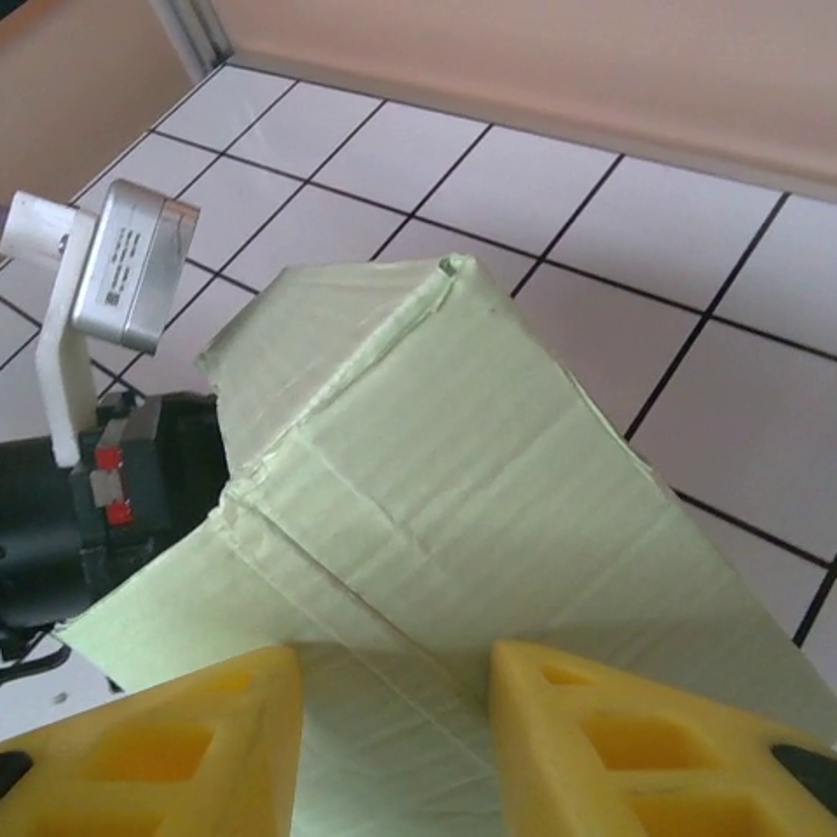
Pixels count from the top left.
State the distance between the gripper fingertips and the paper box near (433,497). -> 2.7 centimetres
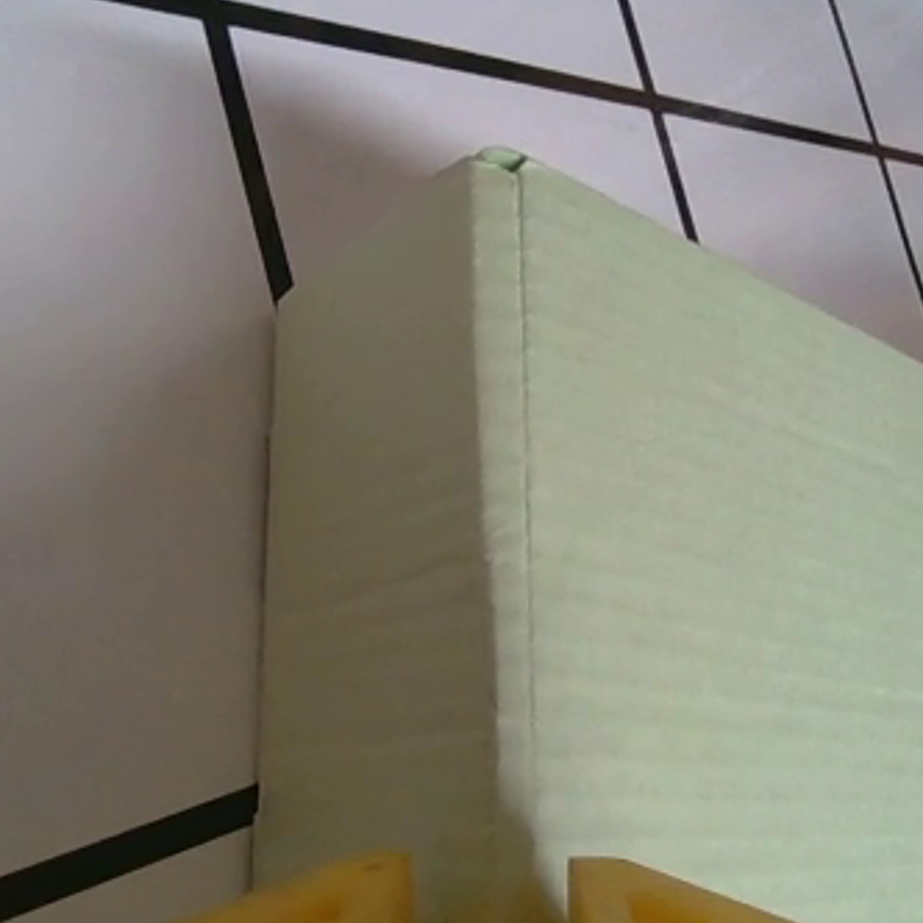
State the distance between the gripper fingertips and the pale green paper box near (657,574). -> 3.7 centimetres
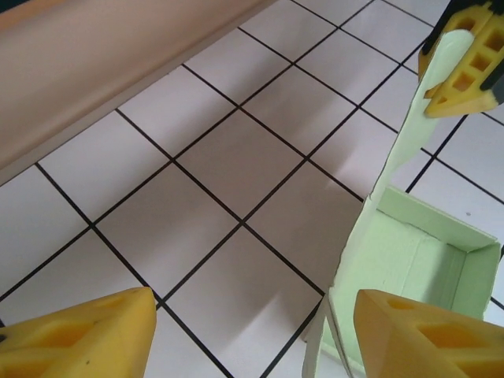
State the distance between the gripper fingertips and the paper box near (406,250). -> 24.7 centimetres
